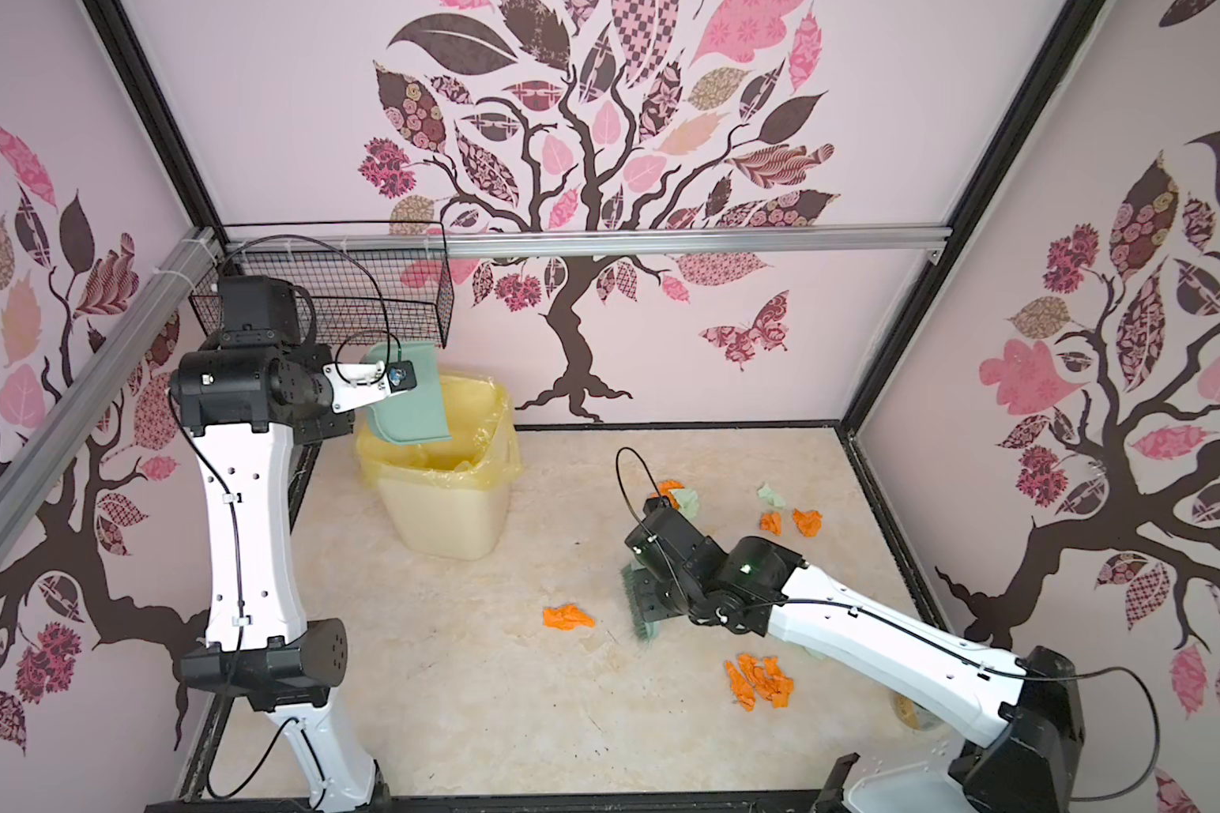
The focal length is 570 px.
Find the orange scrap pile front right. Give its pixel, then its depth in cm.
(750, 679), 87.7 cm
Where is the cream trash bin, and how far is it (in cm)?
(436, 517), 94.5 cm
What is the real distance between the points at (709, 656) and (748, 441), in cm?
50.3
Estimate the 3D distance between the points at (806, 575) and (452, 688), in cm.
59.0
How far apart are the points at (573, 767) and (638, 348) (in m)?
0.765
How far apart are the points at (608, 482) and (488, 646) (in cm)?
40.2
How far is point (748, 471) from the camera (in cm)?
116.3
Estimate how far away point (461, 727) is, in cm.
84.5
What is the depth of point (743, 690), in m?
0.873
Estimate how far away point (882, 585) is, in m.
0.992
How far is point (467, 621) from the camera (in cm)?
96.1
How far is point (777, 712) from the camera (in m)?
0.864
